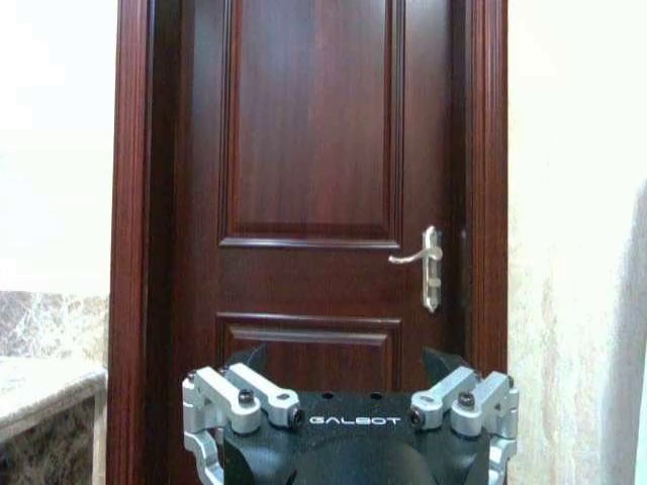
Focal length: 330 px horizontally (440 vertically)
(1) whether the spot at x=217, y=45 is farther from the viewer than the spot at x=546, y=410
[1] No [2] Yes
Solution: 2
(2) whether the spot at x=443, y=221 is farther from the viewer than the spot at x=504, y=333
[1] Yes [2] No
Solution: 1
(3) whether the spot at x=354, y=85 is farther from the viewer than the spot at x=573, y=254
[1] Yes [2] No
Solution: 1
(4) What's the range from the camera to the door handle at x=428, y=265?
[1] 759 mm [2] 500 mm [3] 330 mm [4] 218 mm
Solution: 1
